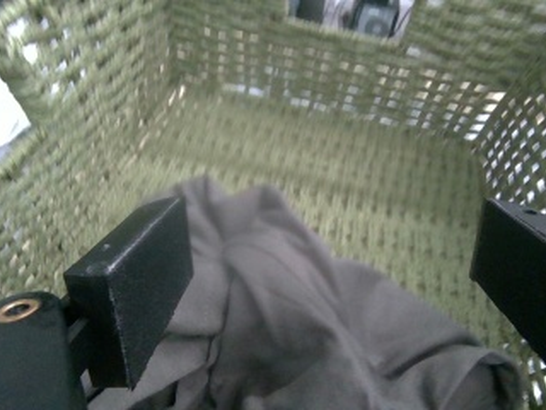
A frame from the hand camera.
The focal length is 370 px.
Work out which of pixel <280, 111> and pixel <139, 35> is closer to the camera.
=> Pixel <139, 35>.
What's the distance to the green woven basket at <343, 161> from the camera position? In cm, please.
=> 26.8cm.
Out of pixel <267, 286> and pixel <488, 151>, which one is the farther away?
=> Pixel <488, 151>.
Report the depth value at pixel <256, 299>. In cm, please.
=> 17.8cm.
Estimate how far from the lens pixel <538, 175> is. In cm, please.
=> 20.0cm.
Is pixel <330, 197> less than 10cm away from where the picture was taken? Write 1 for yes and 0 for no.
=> 0
